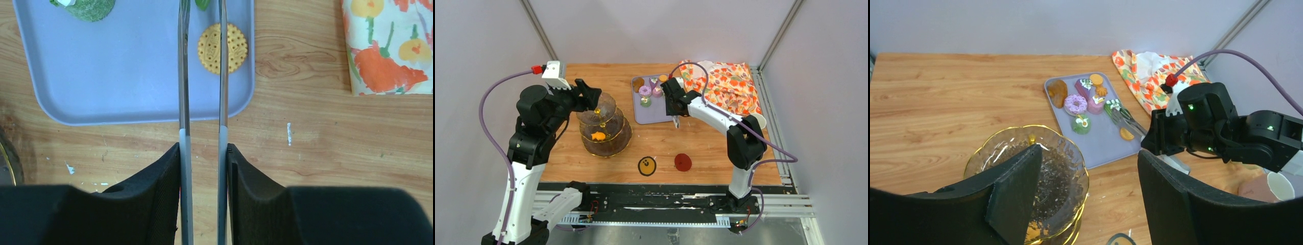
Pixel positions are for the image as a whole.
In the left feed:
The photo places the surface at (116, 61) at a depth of 0.222 m.
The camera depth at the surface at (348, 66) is 0.214 m.
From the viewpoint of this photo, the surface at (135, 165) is 0.251 m away.
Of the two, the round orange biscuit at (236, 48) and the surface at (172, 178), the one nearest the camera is the surface at (172, 178).
